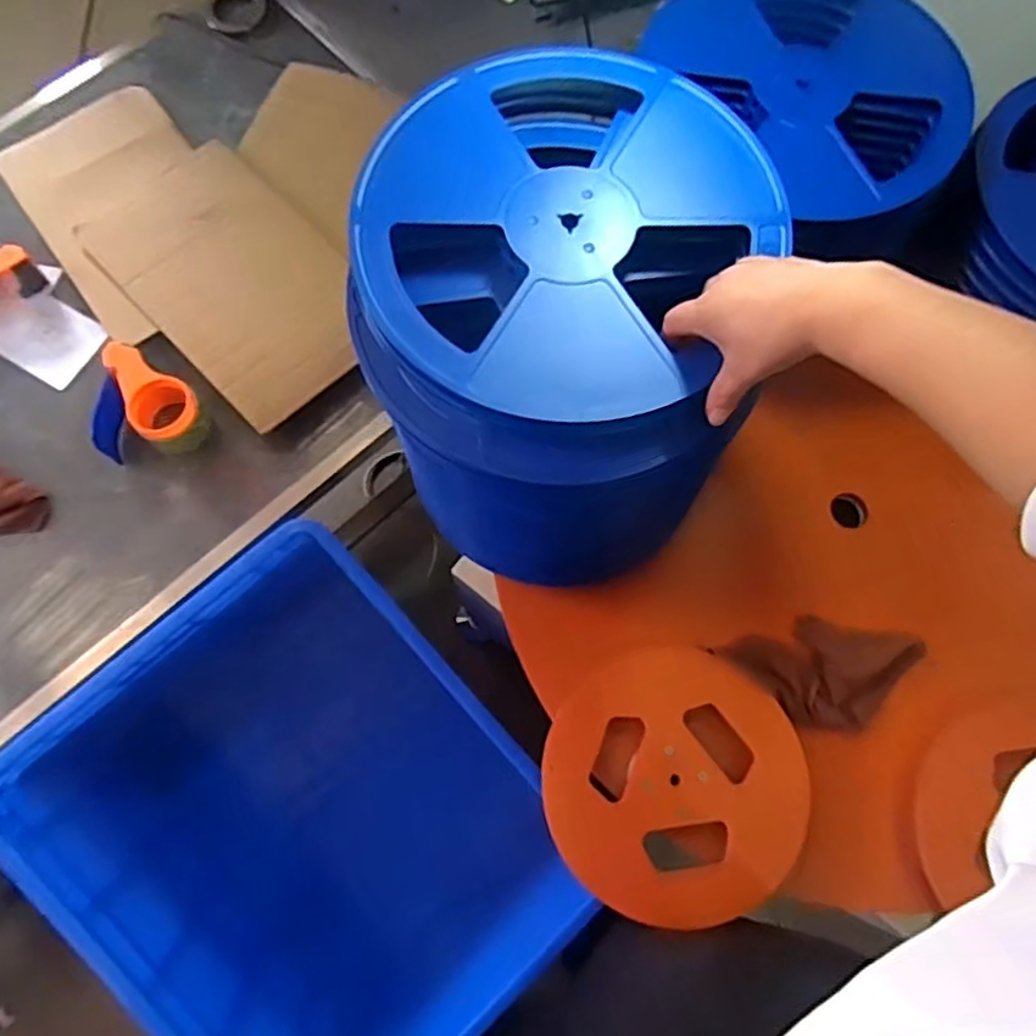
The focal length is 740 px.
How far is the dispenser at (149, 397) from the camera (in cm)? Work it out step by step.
Opposite edges: (101, 356), (209, 433)
Actual size: about 17.1 cm
Size in pixels = sqrt((209 - 101)^2 + (433 - 356)^2) = 133 px
Distance from the camera = focal length * actual size / size in pixels = 740 * 17.1 / 133 = 95.1 cm
